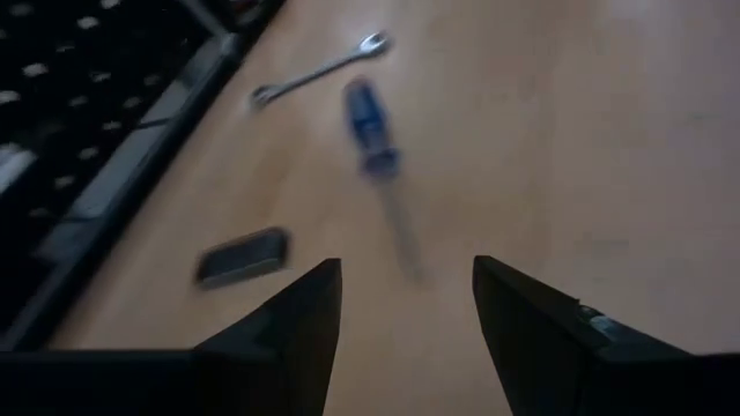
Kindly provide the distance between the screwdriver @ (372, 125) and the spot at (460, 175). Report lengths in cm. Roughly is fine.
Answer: 8 centimeters
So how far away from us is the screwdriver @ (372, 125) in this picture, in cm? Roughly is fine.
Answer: 26 centimeters
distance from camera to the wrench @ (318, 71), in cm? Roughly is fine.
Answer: 36 centimeters
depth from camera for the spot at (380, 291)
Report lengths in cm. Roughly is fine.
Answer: 19 centimeters
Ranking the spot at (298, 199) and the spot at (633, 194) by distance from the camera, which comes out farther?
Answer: The spot at (298, 199)
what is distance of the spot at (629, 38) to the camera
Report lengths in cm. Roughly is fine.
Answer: 22 centimeters
